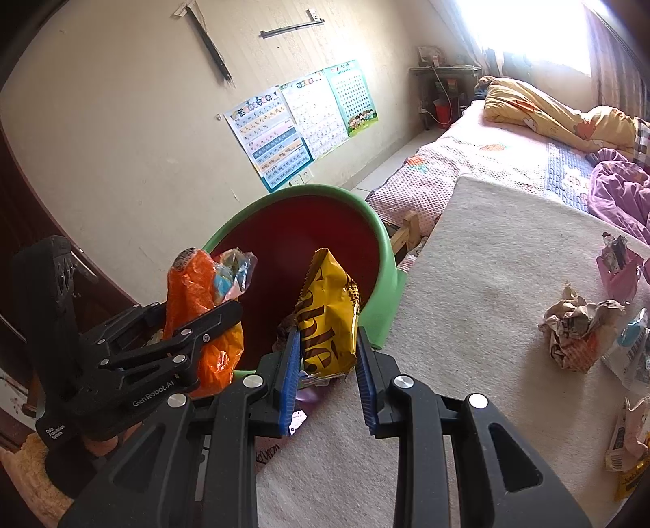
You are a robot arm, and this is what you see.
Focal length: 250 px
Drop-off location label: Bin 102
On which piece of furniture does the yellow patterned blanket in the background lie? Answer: On the bed
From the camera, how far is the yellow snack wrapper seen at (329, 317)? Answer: 11.0 centimetres
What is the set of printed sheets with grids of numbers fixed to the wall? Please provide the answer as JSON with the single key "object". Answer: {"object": "calendar"}
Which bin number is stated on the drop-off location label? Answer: The label states Bin 102.
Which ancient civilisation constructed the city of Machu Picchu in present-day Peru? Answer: Machu Picchu was constructed by the Inca civilisation.
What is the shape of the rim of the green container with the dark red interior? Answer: Round
